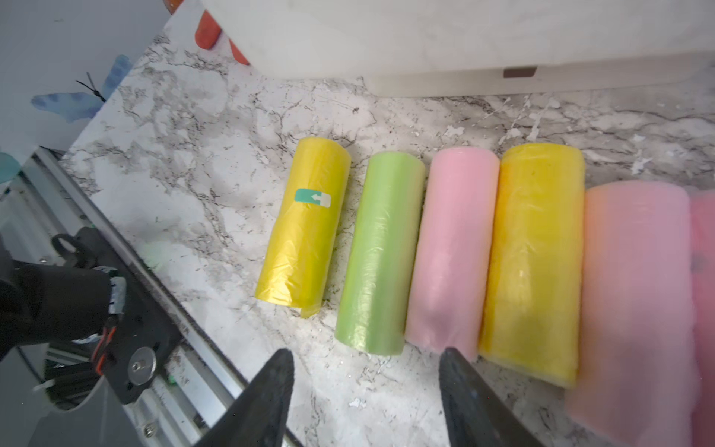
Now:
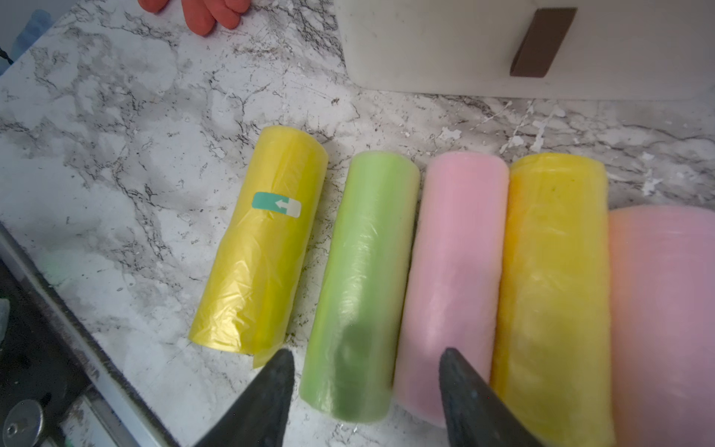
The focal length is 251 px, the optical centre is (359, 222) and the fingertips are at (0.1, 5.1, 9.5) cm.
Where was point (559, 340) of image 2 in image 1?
[533, 293]
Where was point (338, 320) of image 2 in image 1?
[361, 281]
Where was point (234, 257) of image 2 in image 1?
[283, 238]
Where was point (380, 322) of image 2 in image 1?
[394, 283]
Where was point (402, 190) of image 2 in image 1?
[409, 182]
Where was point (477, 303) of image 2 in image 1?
[470, 267]
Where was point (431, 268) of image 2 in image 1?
[433, 241]
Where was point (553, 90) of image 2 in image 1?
[547, 85]
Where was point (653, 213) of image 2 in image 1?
[625, 189]
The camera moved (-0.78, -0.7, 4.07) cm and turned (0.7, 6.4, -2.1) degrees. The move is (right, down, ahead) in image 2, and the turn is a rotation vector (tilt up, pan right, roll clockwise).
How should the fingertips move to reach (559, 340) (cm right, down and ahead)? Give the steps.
Match in image 1: (533, 293)
Lens distortion: small
With the camera's turn undone = (533, 293) rotated by (-0.7, -6.4, 2.1) degrees = (492, 297)
Shift in x = 492 - 559 = -67 px
Pixels from centre = 492 - 359 = 133 px
Depth = (focal length × move right - pixels from centre × move ahead) / shift = (251 × (-0.78) - 133 × 4.07) / (-67) = (-195.78 - 541.31) / (-67) = -737.09 / (-67) = 11.0 cm
Right of the camera ≈ 8.8 cm
Down from the camera ≈ 4.9 cm
Offset = (right, down, depth) - fingertips = (8.8, 4.9, 11.0) - (0.1, 5.1, 9.5) = (8.7, -0.2, 1.5) cm
If I closed now, would that point be between the fingertips? no
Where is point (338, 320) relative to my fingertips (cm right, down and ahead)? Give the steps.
Match in image 1: (361, 281)
Lens distortion: small
With the camera's turn undone = (361, 281) rotated by (-0.7, -6.4, 2.1) degrees = (331, 284)
Shift in y = 284 - 320 = -36 px
Pixels from centre = 284 - 222 = 62 px
Depth = (focal length × move down - pixels from centre × move ahead) / shift = (251 × (-0.7) - 62 × 4.07) / (-36) = (-175.7 - 252.34) / (-36) = -428.04 / (-36) = 11.9 cm
Right of the camera ≈ -1.0 cm
Down from the camera ≈ 4.3 cm
Offset = (right, down, depth) - fingertips = (-1.0, 4.3, 11.9) - (0.1, 5.1, 9.5) = (-1.1, -0.8, 2.4) cm
If I closed now, would that point be between the fingertips? no
